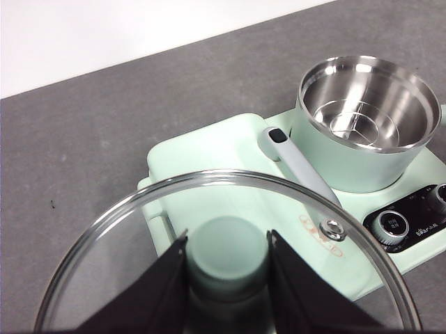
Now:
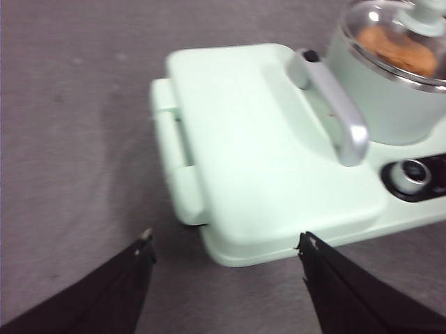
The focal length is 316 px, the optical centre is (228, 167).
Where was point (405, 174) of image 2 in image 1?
[386, 229]
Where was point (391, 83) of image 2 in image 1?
[354, 151]
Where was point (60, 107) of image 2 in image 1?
[57, 213]
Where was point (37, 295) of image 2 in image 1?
out of view
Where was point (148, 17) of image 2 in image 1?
[120, 94]
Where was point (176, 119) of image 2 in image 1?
[165, 217]
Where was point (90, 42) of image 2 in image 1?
[71, 134]
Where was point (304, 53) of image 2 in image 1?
[271, 133]
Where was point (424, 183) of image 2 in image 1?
[403, 235]
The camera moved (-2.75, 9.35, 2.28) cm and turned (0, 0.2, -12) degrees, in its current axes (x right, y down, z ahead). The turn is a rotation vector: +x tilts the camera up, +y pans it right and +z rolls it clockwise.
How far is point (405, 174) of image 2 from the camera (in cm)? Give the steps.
Match in image 1: (386, 229)
Lens distortion: small
Corrected for the turn = (386, 229) rotated by (0, -0.2, 12) degrees = (368, 260)
Parallax in y = 260 − 174 = 86 px
Pixels from centre = 260 − 167 = 93 px
Depth = (focal length × move down − pixels from centre × move ahead) / parallax = (316 × 9.35 − 93 × 2.28) / 86 = (2954.6 − 212.04) / 86 = 2742.56 / 86 = 31.9 cm
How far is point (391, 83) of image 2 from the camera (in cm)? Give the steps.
Match in image 1: (354, 151)
Lens distortion: small
Corrected for the turn = (354, 151) rotated by (0, -0.2, 12) degrees = (353, 177)
Parallax in y = 177 − 83 = 94 px
Pixels from centre = 177 − 167 = 10 px
Depth = (focal length × move down − pixels from centre × move ahead) / parallax = (316 × 9.35 − 10 × 2.28) / 94 = (2954.6 − 22.8) / 94 = 2931.8 / 94 = 31.2 cm
